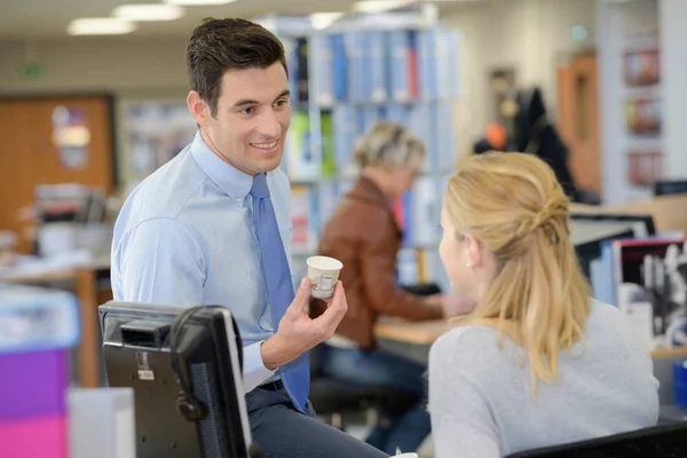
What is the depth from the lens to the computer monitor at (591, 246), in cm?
490.8
